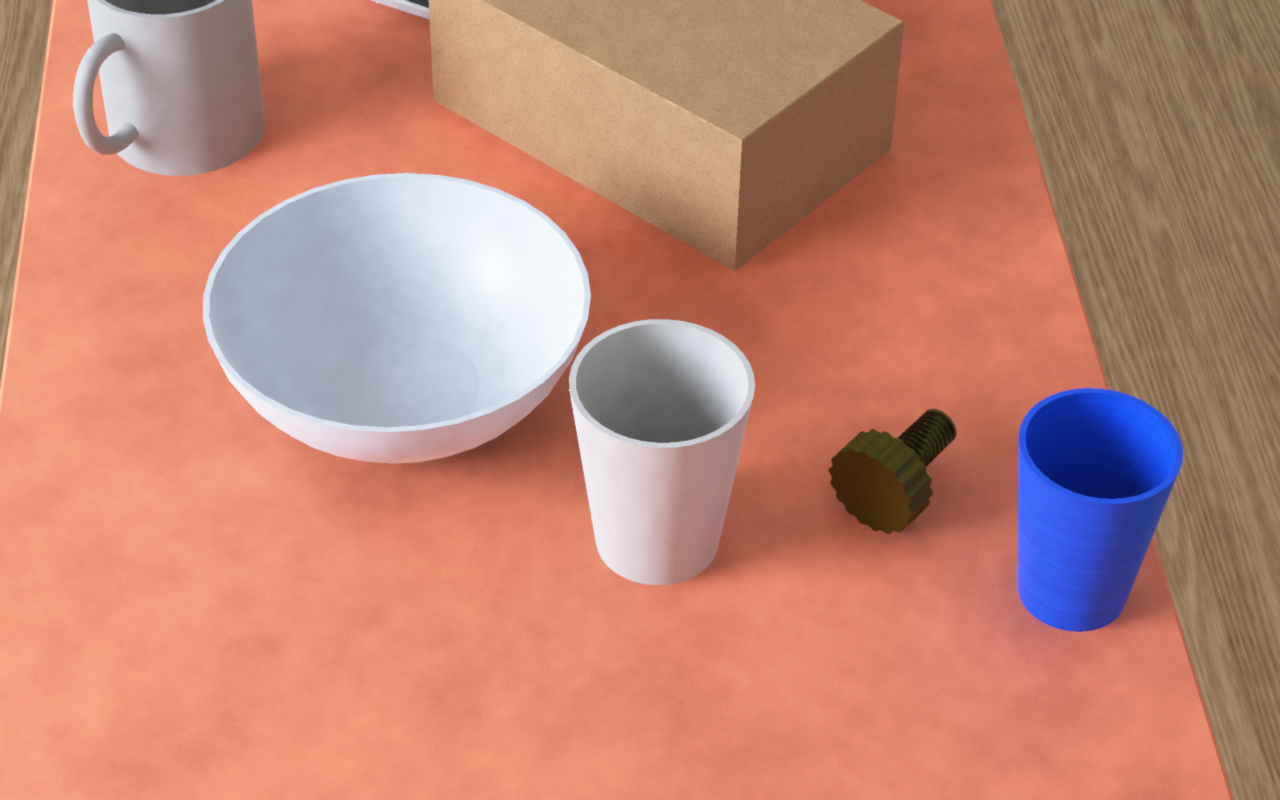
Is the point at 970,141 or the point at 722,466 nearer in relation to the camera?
the point at 722,466

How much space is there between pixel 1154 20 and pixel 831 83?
1692mm

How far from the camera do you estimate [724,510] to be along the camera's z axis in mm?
1203

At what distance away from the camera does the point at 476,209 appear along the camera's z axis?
1.329 m

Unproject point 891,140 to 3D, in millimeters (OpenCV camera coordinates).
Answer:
(140, -144, 1447)

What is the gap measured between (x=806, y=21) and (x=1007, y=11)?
64.19 inches

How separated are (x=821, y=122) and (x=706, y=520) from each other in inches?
11.00

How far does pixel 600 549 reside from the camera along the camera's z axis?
1.223 m

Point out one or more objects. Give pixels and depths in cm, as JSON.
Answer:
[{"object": "mug", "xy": [172, 83], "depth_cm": 138.3}]

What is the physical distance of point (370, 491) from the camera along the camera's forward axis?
1.257 meters

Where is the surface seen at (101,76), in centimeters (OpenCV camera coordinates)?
(-29.2, -17.5, 141.0)

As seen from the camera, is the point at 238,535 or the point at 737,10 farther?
the point at 737,10

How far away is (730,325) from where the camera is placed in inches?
53.00

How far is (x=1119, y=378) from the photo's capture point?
2.533 m

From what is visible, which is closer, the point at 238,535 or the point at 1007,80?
the point at 238,535

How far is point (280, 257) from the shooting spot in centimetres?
131.5

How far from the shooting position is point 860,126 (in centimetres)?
140.9

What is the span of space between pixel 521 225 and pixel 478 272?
0.037m
